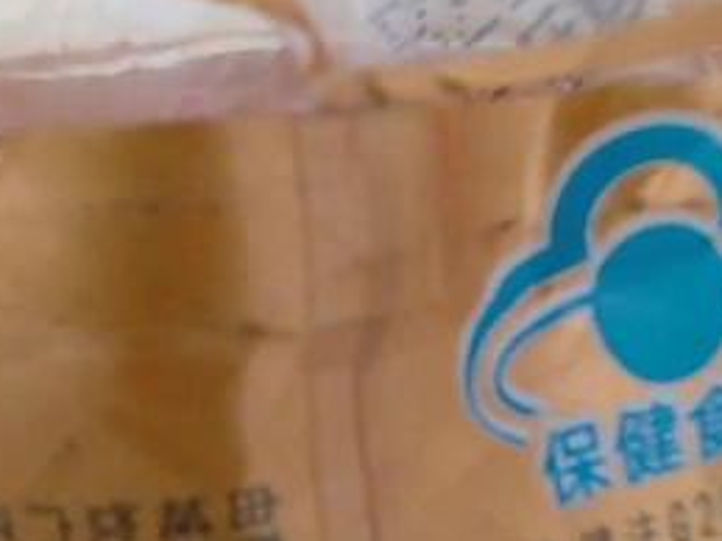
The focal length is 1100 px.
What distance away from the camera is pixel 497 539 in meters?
0.047

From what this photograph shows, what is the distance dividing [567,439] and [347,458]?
0.41 inches

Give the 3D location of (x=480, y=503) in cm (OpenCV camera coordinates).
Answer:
(0.5, 1.0, 4.7)

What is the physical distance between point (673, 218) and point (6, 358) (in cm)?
3.0

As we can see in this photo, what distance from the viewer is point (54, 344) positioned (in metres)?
0.042

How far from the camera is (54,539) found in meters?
0.043

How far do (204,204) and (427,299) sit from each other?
10 mm

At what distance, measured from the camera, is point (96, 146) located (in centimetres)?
4.2

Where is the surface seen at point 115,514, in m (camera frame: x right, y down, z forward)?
(-0.010, 0.010, 0.043)

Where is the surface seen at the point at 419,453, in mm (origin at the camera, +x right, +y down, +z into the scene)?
(2, 8, 46)

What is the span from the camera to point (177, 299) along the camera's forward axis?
4.3 centimetres

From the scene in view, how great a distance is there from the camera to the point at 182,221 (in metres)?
0.043

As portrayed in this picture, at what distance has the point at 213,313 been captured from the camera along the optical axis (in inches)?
1.70

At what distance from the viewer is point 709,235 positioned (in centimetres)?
5.3

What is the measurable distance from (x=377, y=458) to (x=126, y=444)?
10 mm

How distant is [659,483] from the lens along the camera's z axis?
5.1 centimetres
